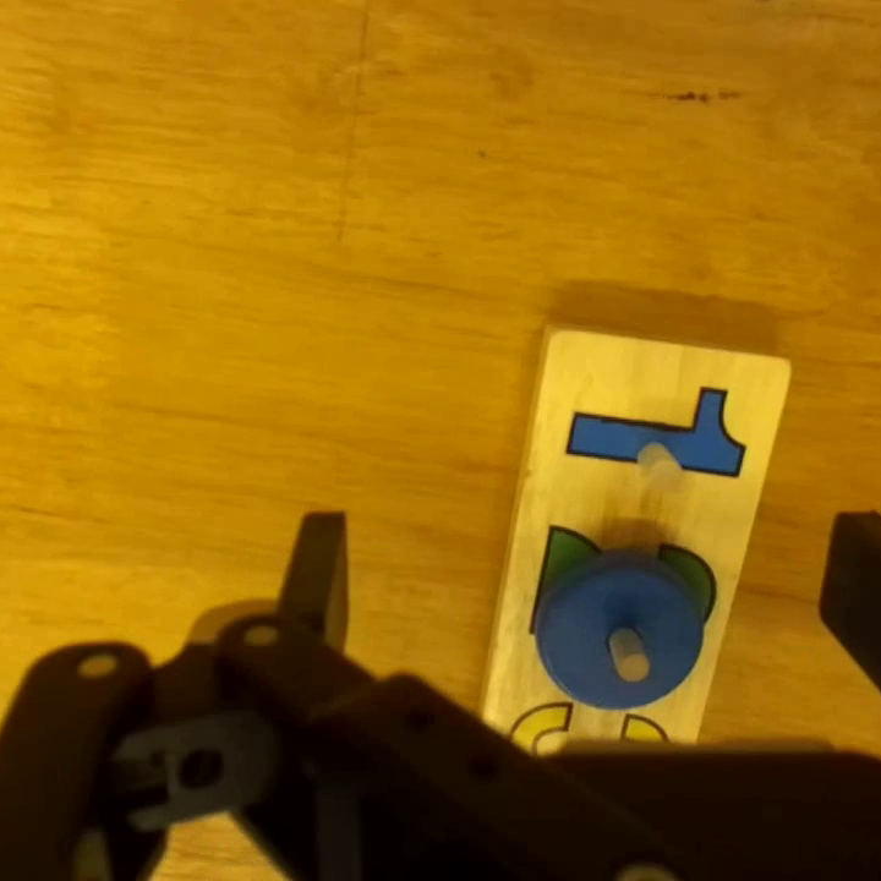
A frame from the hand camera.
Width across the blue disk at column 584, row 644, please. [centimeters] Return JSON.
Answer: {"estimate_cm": 3.9}
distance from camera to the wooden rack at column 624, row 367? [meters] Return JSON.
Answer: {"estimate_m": 0.203}
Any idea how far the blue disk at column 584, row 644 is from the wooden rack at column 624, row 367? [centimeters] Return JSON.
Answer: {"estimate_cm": 6.6}
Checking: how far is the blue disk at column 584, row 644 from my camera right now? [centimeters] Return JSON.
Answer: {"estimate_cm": 21.2}
